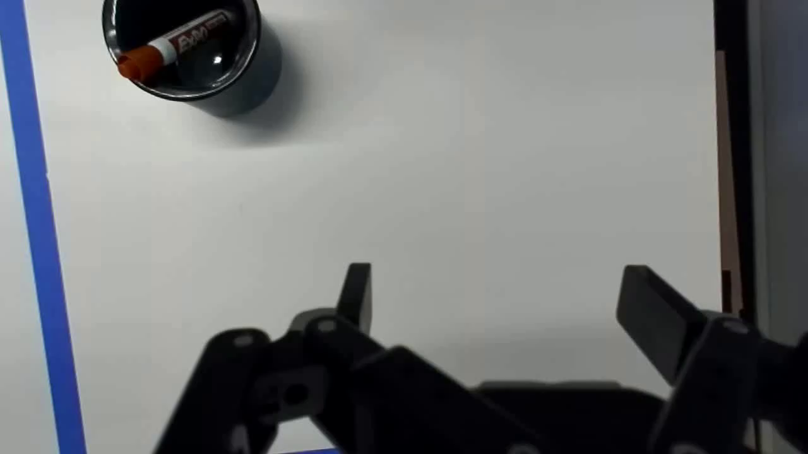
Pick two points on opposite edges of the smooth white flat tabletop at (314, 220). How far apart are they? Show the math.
True size ≈ 59.9 cm
Opposite edges: (57, 227), (716, 211)
Size in the image = √((716 - 57)² + (227 - 211)²) = 659 px
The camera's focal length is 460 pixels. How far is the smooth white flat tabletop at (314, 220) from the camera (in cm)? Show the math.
Distance = focal length · true size / size in the image = 460 · 59.9 / 659 = 41.8 cm
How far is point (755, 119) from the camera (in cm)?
121.4
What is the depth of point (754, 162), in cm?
123.0
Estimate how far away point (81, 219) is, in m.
0.407
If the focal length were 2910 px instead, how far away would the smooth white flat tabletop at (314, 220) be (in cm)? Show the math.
Distance = focal length · true size / size in the image = 2910 · 59.9 / 659 = 264.5 cm
